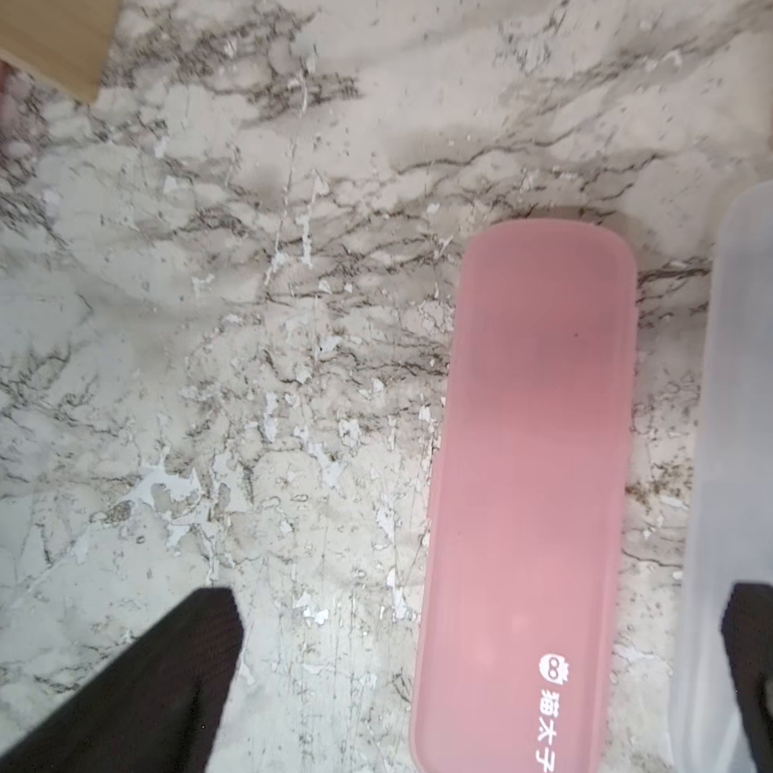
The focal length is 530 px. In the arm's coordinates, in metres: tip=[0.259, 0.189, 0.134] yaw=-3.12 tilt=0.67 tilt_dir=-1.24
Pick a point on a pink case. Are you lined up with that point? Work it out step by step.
Pink case: at (533, 460)
Where the gripper would land, going straight down: (551, 510)
Error right in the image ≈ -0.007 m
Error up in the image ≈ 0.018 m
Image right, in the arm's axes = (cos(yaw), sin(yaw)) = (cos(-3.12), sin(-3.12)) = (-1.000, -0.022)
Image up, in the arm's axes = (-sin(yaw), cos(yaw)) = (0.022, -1.000)
Move = error right · image right + error up · image up = -0.007 · (-1.000, -0.022) + 0.018 · (0.022, -1.000) = (0.007, -0.018) m
Goal = tip + move = (0.259, 0.189) + (0.007, -0.018) = (0.266, 0.171) m
Length of the move = √(0.007² + (-0.018)²) = 0.019 m
Lined up (within 0.02 m)? 0.019 < 0.02, so yes
